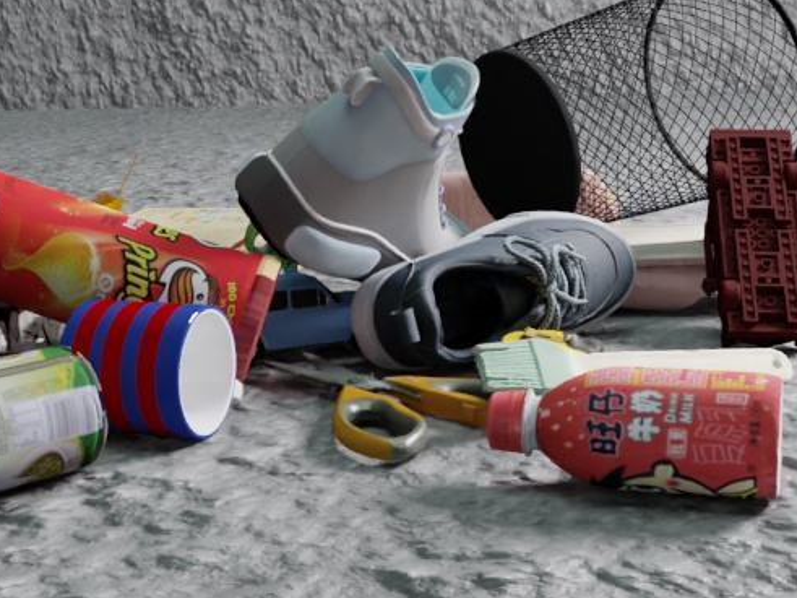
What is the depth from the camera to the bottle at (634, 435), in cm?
71.8
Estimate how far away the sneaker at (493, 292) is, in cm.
96.6
